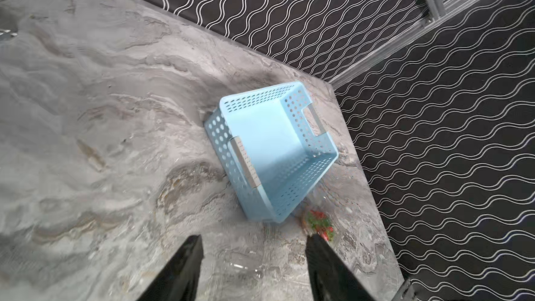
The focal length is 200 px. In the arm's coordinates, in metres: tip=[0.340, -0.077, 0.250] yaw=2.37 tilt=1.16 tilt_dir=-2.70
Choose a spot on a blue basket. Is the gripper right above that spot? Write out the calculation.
Blue basket: at (275, 159)
Spot straight below the gripper: (136, 262)
Gap right in the image ≈ 0.246 m
Gap up in the image ≈ 0.203 m
Image right, in the arm's axes = (cos(yaw), sin(yaw)) = (cos(2.37), sin(2.37)) = (-0.717, 0.697)
Image up, in the arm's axes = (-sin(yaw), cos(yaw)) = (-0.697, -0.717)
Move = gap right * image right + gap up * image up = 0.246 * (-0.717, 0.697) + 0.203 * (-0.697, -0.717) = (-0.318, 0.026) m
Goal = tip + move = (0.340, -0.077) + (-0.318, 0.026) = (0.022, -0.051) m
Length of the move = sqrt((-0.318)^2 + 0.026^2) = 0.319 m
Lined up (within 0.02 m)? 0.319 >= 0.02, so no
